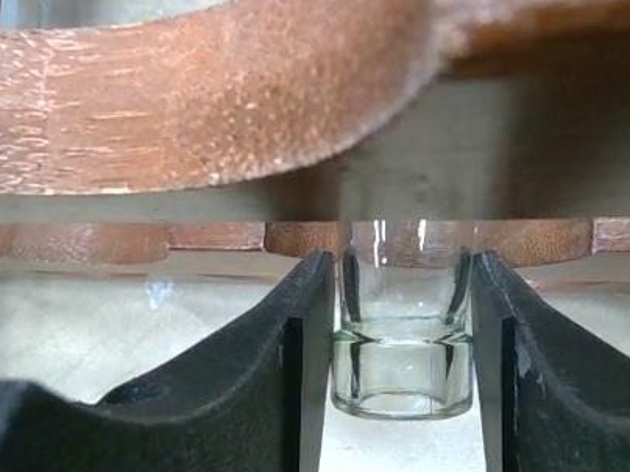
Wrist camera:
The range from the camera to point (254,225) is 15.3 cm.
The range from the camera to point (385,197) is 6.5 cm.
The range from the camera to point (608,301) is 25.7 cm.
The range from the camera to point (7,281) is 39.6 cm.
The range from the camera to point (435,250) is 12.6 cm.
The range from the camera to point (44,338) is 37.9 cm.
